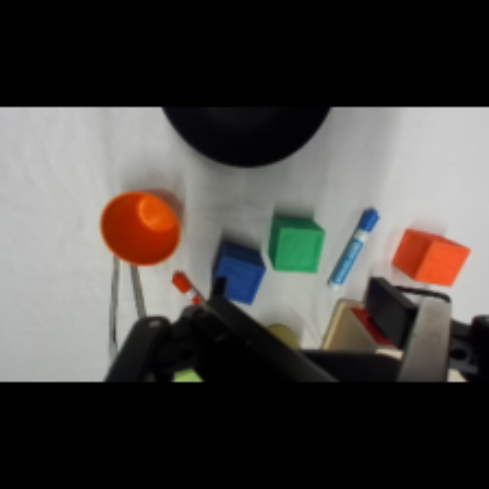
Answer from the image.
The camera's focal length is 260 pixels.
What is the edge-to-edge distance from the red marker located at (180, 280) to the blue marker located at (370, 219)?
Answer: 183 mm.
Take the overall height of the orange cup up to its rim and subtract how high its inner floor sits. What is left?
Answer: 77 mm.
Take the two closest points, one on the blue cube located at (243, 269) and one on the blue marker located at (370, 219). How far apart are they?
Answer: 107 mm.
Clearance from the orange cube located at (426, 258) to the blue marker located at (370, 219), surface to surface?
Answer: 49 mm.
